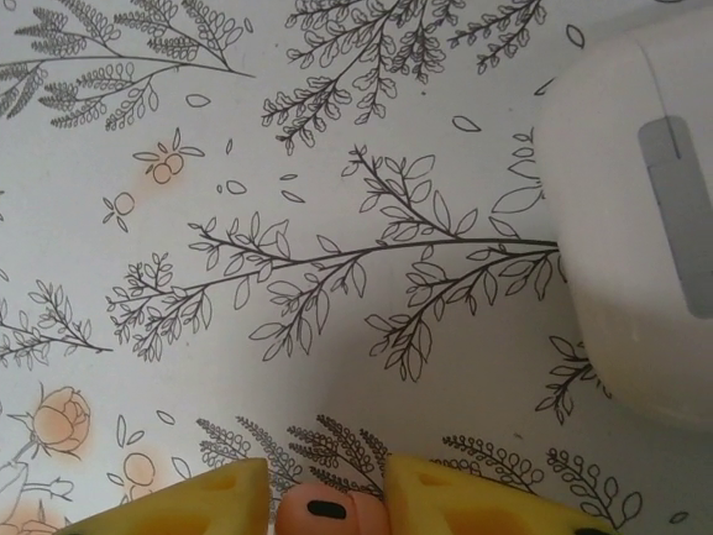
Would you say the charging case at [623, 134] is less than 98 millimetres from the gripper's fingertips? Yes.
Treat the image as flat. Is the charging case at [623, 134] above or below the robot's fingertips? Above.
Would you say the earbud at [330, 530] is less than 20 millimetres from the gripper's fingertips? Yes.
